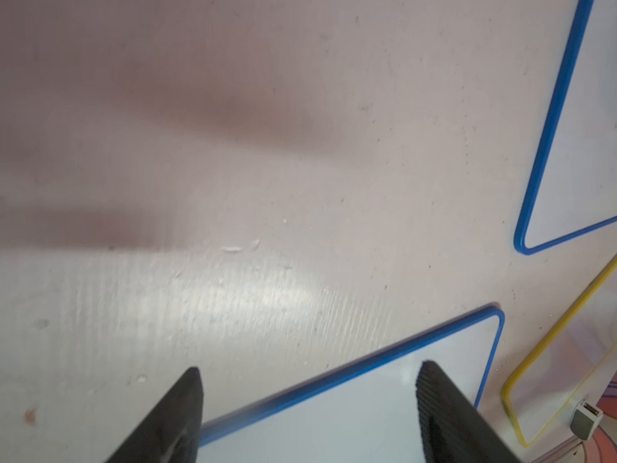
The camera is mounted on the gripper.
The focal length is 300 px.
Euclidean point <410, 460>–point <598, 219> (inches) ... 11
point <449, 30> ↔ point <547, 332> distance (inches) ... 13
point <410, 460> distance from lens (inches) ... 12
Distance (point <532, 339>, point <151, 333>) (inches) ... 15
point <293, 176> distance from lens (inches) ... 5
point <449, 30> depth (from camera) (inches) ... 6
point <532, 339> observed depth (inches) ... 13
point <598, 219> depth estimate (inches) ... 11
